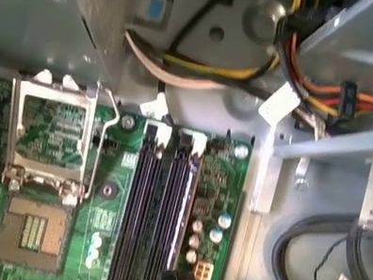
<question>From where this photo was taken, how far away is the processor socket near (43, 231) (millimetres)? Answer in JSON.</question>
<answer>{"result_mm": 216}</answer>
<question>how far apart point (124, 256) and the processor socket near (43, 231)
Report lengths in millimetres. Answer in JSON.</question>
<answer>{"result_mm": 52}</answer>
<question>Estimate the camera's range to point (124, 256). Report lengths in millimetres. Answer in JSON.</question>
<answer>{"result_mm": 216}</answer>
